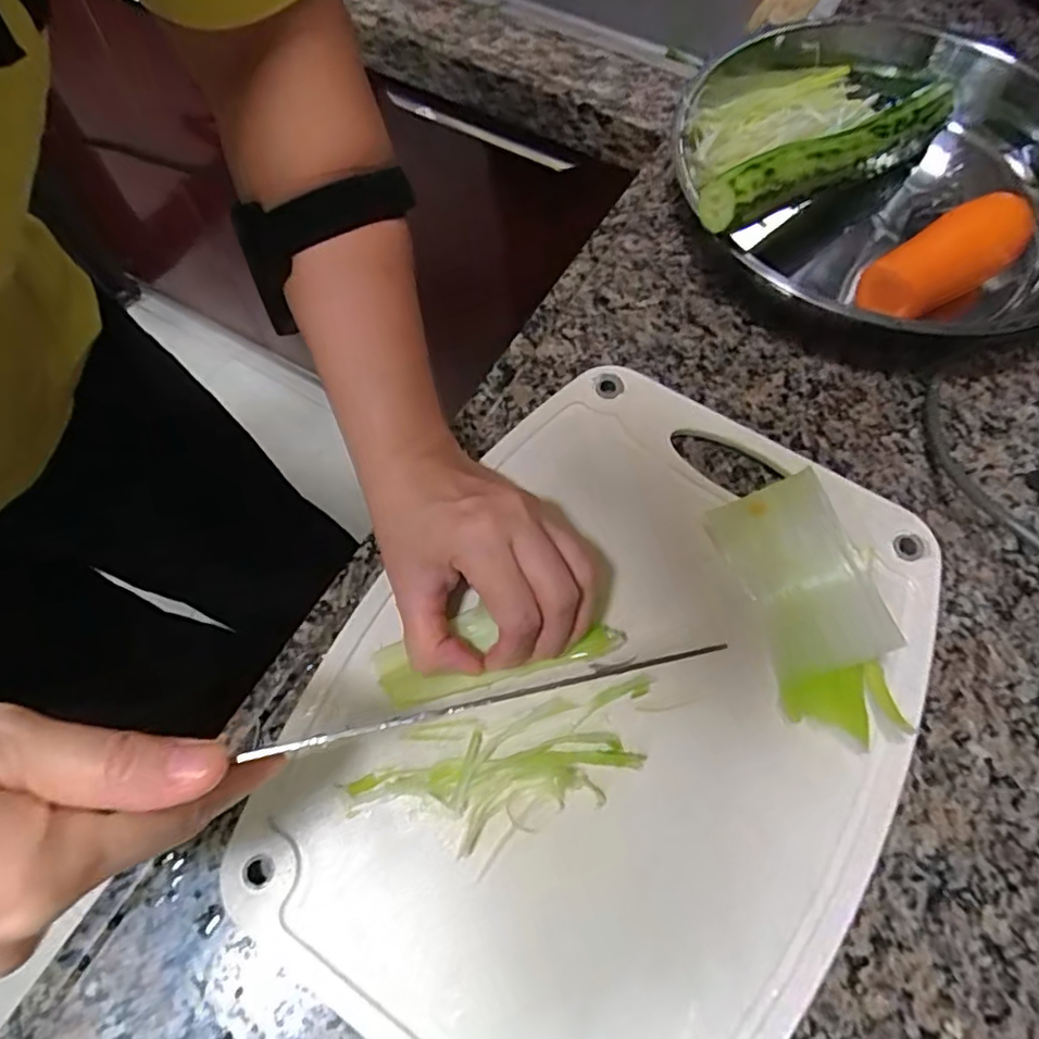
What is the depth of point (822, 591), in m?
0.305
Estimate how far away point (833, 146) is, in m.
0.406
